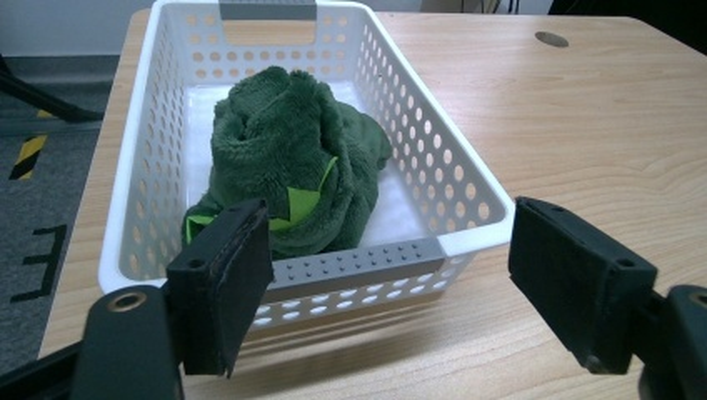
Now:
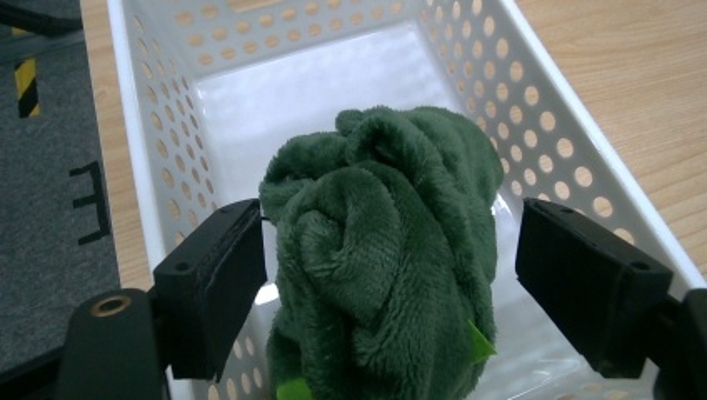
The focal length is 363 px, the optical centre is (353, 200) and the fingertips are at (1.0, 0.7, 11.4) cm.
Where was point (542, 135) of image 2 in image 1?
[417, 126]
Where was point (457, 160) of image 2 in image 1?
[352, 123]
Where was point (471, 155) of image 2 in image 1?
[366, 129]
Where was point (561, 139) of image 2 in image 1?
[424, 121]
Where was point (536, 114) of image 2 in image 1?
[413, 112]
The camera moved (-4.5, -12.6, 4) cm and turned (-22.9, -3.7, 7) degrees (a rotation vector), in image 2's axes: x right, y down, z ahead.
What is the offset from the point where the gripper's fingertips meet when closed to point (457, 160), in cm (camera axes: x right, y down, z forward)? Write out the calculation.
In image 1: (352, 123)
Lens distortion: small
Without the rotation = (352, 123) rotated by (22.9, 3.7, -7) degrees = (356, -54)
Parallax in y = -54 - 160 = -214 px
Pixels from centre = -54 - 200 = -254 px
Depth = (focal length * move down - pixels from centre * move ahead) / parallax = (363 * (-12.6) - (-254) * 4) / (-214) = (-4573.8 - (-1016)) / (-214) = -3557.8 / (-214) = 16.6 cm
Right of the camera = (x - centre x) * depth / focal length = (457 - 353) * 16.6 / 363 = 4.8 cm
Down from the camera = (y - centre y) * depth / focal length = (160 - 200) * 16.6 / 363 = -1.8 cm
From the fingertips = (right, down, depth) - fingertips = (4.8, -1.8, 16.6) - (1.0, 0.7, 11.4) = (3.8, -2.5, 5.2) cm
Between the fingers? no
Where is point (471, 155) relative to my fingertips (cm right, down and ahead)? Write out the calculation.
In image 1: (366, 129)
Lens distortion: small
Without the rotation = (366, 129) rotated by (22.9, 3.7, -7) degrees = (374, -48)
Parallax in y = -48 - 155 = -203 px
Pixels from centre = -48 - 200 = -248 px
Depth = (focal length * move down - pixels from centre * move ahead) / parallax = (363 * (-12.6) - (-248) * 4) / (-203) = (-4573.8 - (-992)) / (-203) = -3581.8 / (-203) = 17.6 cm
Right of the camera = (x - centre x) * depth / focal length = (471 - 353) * 17.6 / 363 = 5.7 cm
Down from the camera = (y - centre y) * depth / focal length = (155 - 200) * 17.6 / 363 = -2.2 cm
From the fingertips = (right, down, depth) - fingertips = (5.7, -2.2, 17.6) - (1.0, 0.7, 11.4) = (4.7, -2.9, 6.2) cm
Between the fingers? no
